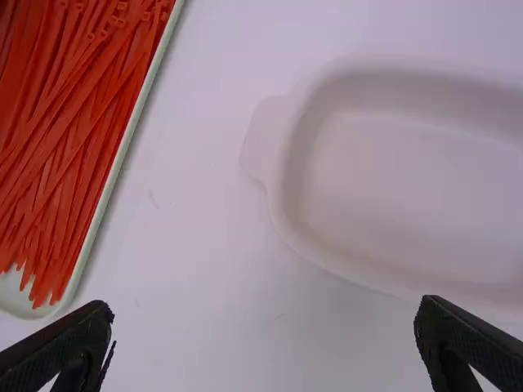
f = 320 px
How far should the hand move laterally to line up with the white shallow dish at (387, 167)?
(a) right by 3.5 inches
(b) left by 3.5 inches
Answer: (a) right by 3.5 inches
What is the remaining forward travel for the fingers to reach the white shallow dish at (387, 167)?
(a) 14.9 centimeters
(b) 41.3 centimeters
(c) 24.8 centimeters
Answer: (a) 14.9 centimeters
